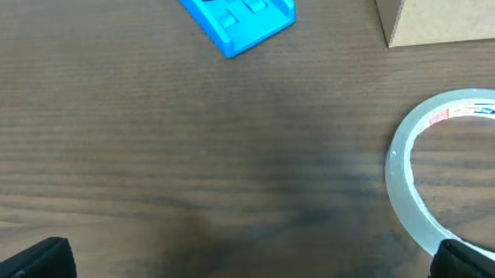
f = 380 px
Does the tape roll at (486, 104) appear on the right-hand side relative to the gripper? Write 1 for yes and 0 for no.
1

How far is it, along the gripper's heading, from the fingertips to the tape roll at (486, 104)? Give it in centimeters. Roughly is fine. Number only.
11

